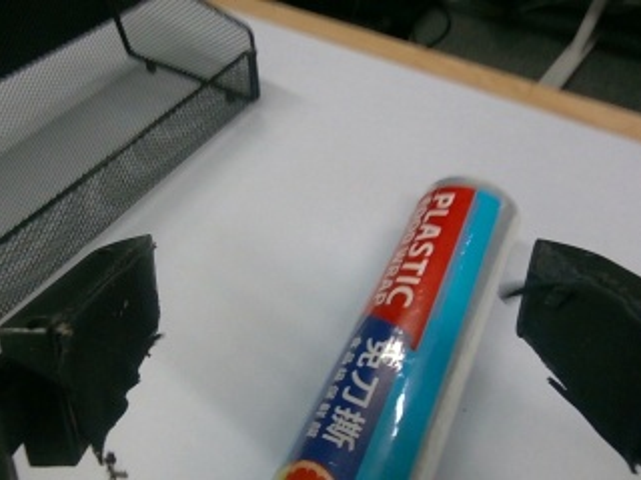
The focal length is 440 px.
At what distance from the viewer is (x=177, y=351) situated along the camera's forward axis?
255mm

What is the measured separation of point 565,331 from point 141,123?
39.2 centimetres

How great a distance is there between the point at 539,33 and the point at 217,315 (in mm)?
1841

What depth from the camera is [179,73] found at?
42.6 cm

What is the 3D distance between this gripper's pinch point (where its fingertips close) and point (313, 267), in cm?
18.0

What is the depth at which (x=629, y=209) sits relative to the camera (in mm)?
321

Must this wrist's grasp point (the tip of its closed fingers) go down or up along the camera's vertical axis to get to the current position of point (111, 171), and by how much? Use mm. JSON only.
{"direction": "up", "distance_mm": 55}

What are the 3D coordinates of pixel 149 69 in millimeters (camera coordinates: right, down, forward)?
(-177, -177, 437)

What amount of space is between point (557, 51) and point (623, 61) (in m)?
0.228

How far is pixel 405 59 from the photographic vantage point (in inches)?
17.99

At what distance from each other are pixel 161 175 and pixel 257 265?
0.113 metres

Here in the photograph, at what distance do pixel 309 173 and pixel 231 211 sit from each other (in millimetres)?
70

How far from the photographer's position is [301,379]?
0.246m

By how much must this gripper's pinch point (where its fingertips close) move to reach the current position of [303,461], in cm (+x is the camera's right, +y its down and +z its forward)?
(-0.9, 8.0, 6.0)

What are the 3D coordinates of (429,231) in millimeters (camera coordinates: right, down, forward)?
(58, -5, 238)

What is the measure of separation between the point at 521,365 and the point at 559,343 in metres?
0.191

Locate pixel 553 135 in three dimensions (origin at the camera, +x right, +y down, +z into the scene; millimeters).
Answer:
(192, -87, 371)

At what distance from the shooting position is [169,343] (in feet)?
0.849

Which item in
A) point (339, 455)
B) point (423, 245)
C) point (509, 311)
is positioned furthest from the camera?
point (509, 311)

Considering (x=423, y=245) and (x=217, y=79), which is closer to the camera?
(x=423, y=245)

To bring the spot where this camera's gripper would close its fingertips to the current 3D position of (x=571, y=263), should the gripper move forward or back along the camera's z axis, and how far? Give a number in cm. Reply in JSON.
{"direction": "back", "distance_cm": 3.2}

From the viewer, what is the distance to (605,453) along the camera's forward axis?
0.225 m

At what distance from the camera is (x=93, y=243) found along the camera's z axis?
0.301 meters

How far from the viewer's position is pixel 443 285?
8.47 inches

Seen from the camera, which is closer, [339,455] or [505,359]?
[339,455]

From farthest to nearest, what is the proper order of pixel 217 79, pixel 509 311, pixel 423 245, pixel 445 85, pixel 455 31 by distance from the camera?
pixel 455 31
pixel 445 85
pixel 217 79
pixel 509 311
pixel 423 245

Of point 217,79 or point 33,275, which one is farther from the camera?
point 217,79
